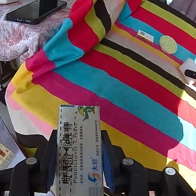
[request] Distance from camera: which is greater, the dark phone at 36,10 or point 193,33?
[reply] point 193,33
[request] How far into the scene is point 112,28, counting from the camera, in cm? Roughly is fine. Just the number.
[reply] 45
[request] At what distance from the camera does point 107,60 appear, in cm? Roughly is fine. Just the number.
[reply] 31
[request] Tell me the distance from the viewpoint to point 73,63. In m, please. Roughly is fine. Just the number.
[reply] 0.27
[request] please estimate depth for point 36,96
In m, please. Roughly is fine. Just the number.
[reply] 0.20
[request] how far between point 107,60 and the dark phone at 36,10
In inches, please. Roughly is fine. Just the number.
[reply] 7
